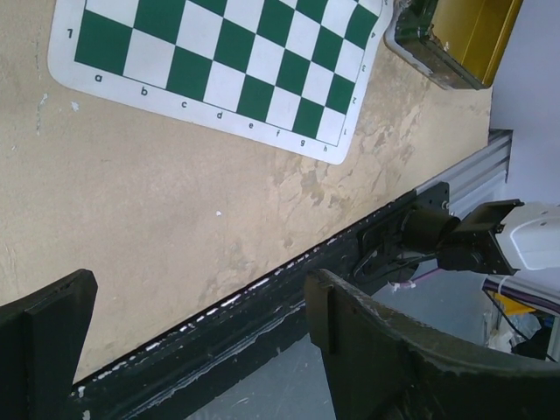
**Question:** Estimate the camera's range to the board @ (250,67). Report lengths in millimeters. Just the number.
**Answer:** 354

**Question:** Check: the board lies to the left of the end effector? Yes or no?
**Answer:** no

